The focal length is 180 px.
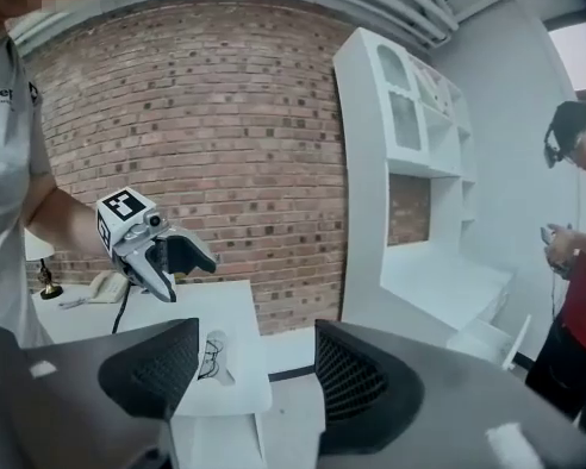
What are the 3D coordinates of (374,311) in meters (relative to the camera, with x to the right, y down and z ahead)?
(0.372, 0.338, 0.756)

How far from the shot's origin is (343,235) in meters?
1.003

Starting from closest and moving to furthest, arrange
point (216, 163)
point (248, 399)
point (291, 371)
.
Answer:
point (248, 399) → point (216, 163) → point (291, 371)

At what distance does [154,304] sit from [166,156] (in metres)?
0.642

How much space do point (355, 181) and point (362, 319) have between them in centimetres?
66.2

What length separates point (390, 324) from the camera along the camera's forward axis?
0.668m

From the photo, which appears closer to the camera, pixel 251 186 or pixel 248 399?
pixel 248 399

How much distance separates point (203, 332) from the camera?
441mm

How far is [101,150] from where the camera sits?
506 mm

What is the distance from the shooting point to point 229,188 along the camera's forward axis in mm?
761

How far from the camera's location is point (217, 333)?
1.459ft

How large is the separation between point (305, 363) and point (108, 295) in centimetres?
110.3

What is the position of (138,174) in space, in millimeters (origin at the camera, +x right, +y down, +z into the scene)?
(-684, -279, 601)

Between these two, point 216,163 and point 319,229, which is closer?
point 216,163

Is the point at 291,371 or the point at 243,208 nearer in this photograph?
the point at 243,208

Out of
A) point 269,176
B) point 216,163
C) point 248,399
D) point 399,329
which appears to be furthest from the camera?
point 269,176

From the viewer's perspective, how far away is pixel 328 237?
97.3 cm

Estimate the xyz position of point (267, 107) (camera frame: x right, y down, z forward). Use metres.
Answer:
(-0.103, -0.613, 0.752)

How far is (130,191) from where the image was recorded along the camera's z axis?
219 millimetres

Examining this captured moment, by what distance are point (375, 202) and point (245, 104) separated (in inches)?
28.92

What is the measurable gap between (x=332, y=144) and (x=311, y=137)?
0.125 m

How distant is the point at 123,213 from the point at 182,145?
0.644 metres

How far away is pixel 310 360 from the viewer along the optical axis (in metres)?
0.977
